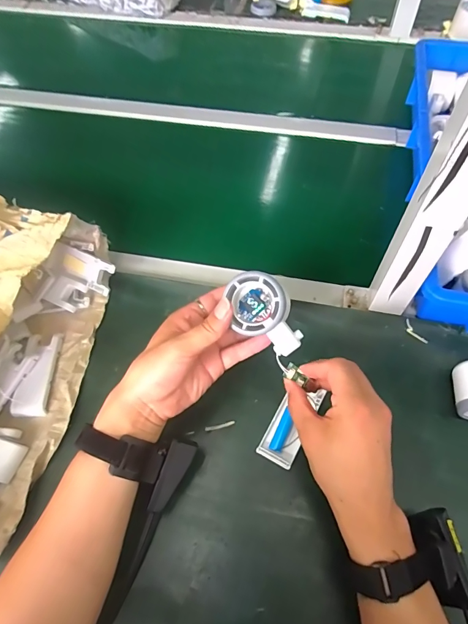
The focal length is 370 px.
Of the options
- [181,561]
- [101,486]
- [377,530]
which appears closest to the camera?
[377,530]

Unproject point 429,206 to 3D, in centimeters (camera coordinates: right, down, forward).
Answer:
(16.4, -8.7, 31.0)

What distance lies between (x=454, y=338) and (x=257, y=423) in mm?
260

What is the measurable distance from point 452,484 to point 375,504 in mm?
150

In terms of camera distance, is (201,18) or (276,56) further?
(201,18)

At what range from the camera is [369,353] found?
436mm

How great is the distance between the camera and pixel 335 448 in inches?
11.52

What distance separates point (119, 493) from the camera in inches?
12.67

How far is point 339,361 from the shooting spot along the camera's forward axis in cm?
31.9

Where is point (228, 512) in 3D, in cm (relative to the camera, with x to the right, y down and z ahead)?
(-0.5, 20.3, 36.3)

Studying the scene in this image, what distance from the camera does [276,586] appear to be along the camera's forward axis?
1.076ft

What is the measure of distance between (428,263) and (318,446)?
0.701 ft

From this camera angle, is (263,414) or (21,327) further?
(21,327)

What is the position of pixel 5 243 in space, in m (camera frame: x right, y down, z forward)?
(-0.235, -0.069, 0.400)

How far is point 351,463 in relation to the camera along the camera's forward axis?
0.287 m

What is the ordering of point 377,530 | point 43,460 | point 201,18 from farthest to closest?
point 201,18, point 43,460, point 377,530

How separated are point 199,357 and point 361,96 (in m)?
0.877

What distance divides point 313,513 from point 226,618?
11.9cm

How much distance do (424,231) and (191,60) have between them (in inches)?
29.45

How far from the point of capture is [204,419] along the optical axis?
40.9 centimetres

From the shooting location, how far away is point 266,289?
334mm

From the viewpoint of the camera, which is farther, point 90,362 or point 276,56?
point 276,56

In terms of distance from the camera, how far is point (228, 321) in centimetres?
32.3
